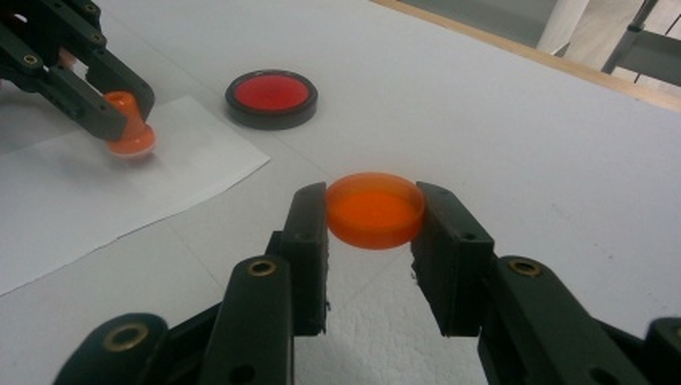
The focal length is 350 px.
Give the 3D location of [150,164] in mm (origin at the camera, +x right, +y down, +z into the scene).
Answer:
(-118, -17, 216)

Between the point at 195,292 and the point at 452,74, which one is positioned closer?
the point at 195,292

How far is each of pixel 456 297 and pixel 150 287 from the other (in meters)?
0.141

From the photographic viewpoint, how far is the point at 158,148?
22.7 centimetres

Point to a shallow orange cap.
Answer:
[373,210]

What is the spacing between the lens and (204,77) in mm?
296

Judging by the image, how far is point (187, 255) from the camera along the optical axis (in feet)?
0.563

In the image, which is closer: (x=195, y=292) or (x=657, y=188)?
(x=195, y=292)

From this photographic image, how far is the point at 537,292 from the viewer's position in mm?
61

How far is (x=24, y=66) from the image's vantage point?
164 millimetres

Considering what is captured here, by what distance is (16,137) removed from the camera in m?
0.225

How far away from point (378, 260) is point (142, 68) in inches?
10.55

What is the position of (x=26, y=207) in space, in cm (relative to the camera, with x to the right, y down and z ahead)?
(-16.7, 0.8, 18.5)

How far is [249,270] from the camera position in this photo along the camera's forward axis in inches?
2.67

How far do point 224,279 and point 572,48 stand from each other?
2497 millimetres

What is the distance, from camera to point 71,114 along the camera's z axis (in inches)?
6.97

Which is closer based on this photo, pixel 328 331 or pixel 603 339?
pixel 603 339

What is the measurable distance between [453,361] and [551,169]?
0.537 feet
